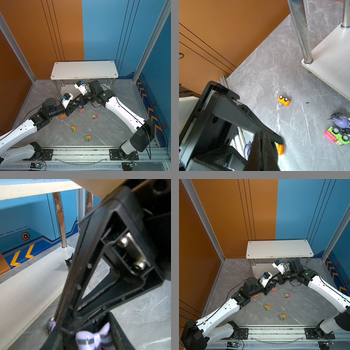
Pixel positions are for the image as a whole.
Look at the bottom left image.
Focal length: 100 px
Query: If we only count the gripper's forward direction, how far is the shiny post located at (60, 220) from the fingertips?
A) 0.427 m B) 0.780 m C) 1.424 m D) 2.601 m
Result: A) 0.427 m
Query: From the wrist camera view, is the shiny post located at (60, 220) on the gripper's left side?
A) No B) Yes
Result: B) Yes
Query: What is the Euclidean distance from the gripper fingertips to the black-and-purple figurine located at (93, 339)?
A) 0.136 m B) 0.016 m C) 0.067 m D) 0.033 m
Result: D) 0.033 m
